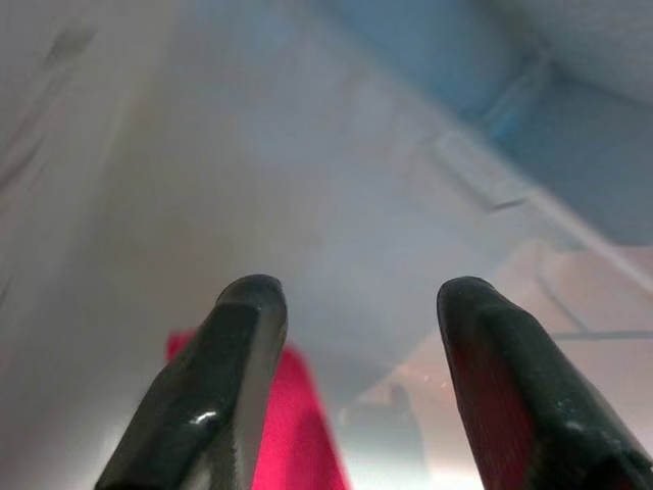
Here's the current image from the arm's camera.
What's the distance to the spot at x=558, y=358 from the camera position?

approximately 0.063 m

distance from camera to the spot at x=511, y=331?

approximately 0.069 m

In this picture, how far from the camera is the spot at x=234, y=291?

approximately 0.080 m

